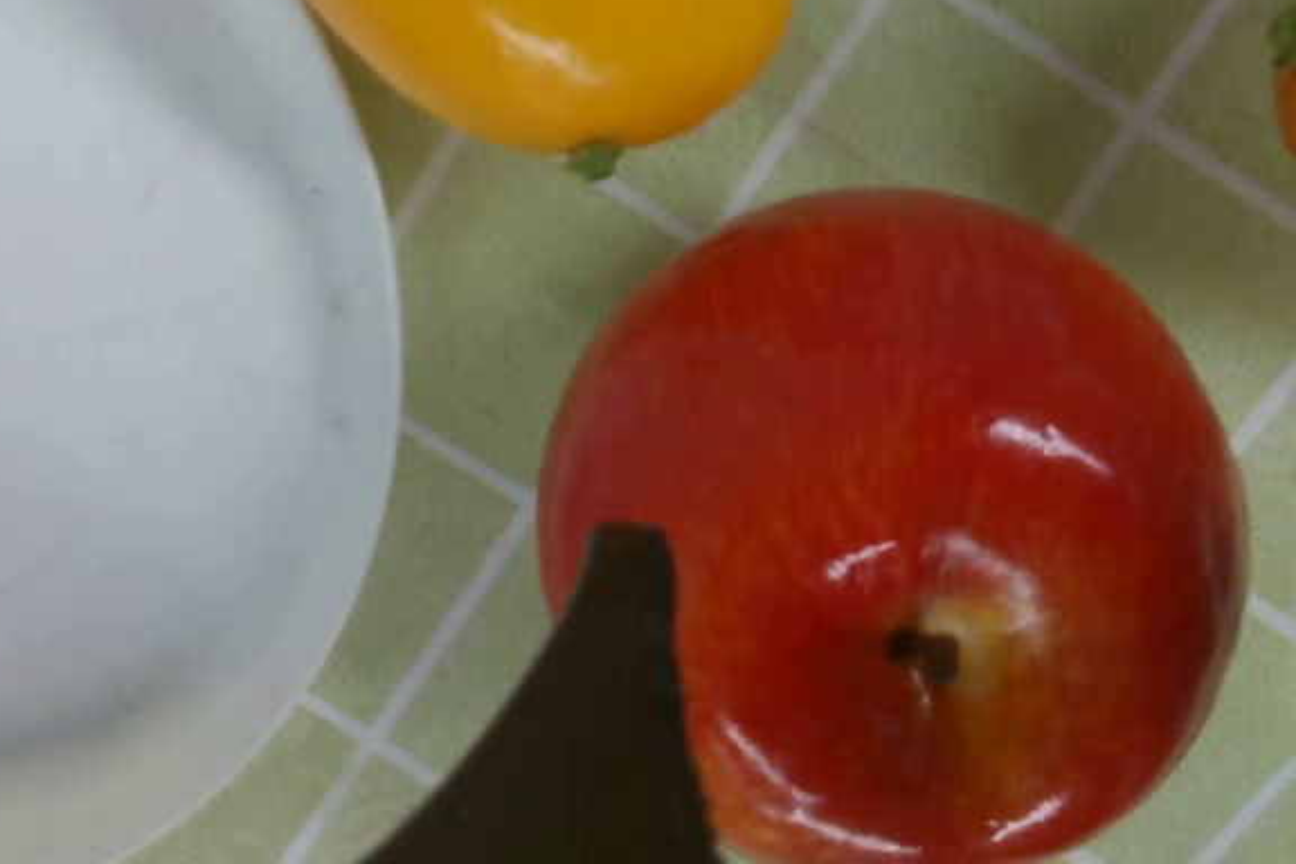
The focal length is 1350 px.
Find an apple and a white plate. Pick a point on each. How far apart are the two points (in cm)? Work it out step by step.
Apple: pixel (928, 460), depth ≈ 13.5 cm
White plate: pixel (129, 336), depth ≈ 20.6 cm
Difference across the image ≈ 10.2 cm
Depth difference = 20.6 - 13.5 = 7.1 cm
Distance = √(difference across the image² + depth difference²) = √(10.2² + 7.1²) = 12.4 cm
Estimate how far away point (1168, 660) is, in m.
0.14
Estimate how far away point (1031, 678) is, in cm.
13.7
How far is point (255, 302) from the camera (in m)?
0.20
